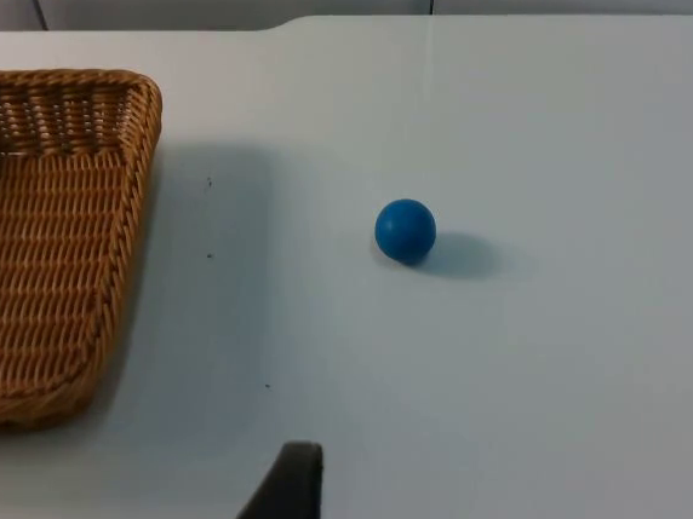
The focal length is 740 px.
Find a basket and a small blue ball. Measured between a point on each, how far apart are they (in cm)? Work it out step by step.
Basket: at (129, 192), depth ≈ 48.8 cm
Small blue ball: at (404, 229), depth ≈ 49.1 cm
Offset across the image ≈ 18.3 cm
Depth offset = 49.1 - 48.8 = 0.3 cm
Total distance = √(offset across the image² + depth offset²) = √(18.3² + 0.3²) = 18.3 cm
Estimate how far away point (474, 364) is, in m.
0.465
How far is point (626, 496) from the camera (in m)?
0.408
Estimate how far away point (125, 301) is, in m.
0.452
